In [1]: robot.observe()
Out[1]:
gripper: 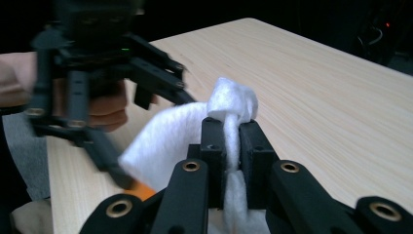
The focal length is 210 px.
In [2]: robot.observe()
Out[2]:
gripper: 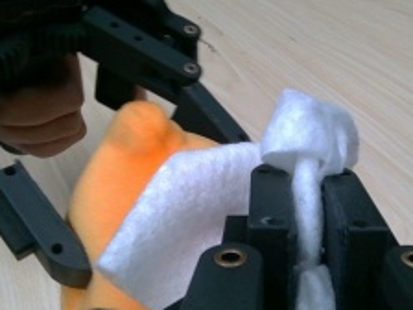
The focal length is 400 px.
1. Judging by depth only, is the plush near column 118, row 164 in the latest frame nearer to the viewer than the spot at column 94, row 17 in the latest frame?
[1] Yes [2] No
[1]
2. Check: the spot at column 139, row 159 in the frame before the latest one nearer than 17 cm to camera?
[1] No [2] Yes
[2]
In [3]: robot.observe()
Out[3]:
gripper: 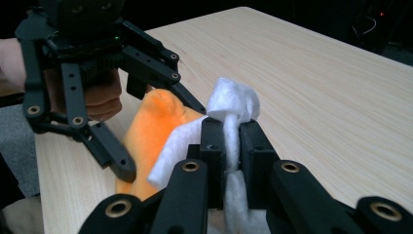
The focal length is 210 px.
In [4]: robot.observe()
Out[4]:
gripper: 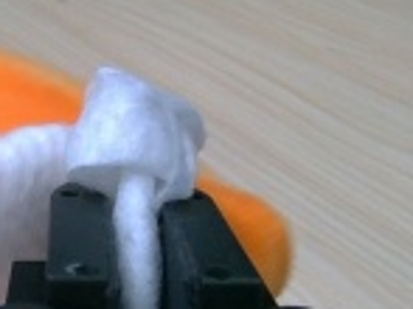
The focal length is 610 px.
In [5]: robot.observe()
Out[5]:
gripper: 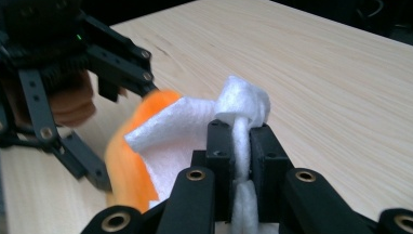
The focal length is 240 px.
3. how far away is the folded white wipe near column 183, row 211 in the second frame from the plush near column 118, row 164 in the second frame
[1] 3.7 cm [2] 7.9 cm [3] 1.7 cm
[1]
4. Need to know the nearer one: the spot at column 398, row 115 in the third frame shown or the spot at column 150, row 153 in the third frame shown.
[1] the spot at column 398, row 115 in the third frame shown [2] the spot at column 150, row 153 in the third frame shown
[2]
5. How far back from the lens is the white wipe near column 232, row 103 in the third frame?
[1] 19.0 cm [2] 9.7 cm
[2]
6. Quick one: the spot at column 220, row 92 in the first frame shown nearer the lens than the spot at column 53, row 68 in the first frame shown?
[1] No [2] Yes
[2]
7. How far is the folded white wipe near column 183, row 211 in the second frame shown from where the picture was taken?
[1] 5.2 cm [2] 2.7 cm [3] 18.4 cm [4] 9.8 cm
[4]
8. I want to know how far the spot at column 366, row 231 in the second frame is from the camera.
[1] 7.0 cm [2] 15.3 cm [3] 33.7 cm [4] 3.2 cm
[1]
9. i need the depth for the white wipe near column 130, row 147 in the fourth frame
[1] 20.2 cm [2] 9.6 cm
[2]
